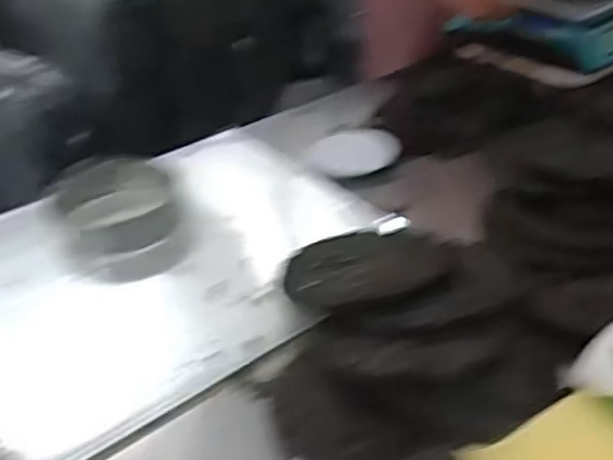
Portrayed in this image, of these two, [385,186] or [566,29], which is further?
[566,29]

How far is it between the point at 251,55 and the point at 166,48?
0.282 meters

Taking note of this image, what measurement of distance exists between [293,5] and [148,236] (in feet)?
4.569

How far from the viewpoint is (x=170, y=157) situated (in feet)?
3.635

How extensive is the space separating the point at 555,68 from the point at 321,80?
3.551 feet

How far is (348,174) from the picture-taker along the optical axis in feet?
3.475

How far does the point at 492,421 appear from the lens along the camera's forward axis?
63.5 cm

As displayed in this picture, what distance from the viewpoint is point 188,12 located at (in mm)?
2019

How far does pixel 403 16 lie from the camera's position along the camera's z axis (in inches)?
55.49

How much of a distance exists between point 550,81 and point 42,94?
141.9 cm

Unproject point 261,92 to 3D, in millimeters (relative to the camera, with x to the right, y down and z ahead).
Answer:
(-141, -438, 2209)

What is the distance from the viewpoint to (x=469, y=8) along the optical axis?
114.1 centimetres

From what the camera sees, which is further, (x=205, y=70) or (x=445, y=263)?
(x=205, y=70)

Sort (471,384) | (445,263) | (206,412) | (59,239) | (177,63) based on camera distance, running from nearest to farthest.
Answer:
(471,384), (206,412), (445,263), (59,239), (177,63)

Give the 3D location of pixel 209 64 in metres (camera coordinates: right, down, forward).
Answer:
(-0.287, -0.494, 2.094)

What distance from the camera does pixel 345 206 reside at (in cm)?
100.1

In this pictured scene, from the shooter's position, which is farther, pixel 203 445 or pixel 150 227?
pixel 150 227

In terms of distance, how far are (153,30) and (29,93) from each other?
382 mm

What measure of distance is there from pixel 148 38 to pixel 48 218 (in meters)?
1.095

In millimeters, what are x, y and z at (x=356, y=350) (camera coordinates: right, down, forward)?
(50, 119, 681)

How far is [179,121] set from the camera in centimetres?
205.3

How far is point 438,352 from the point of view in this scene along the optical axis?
662mm

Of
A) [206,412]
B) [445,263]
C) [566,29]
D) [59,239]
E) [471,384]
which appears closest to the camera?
[471,384]
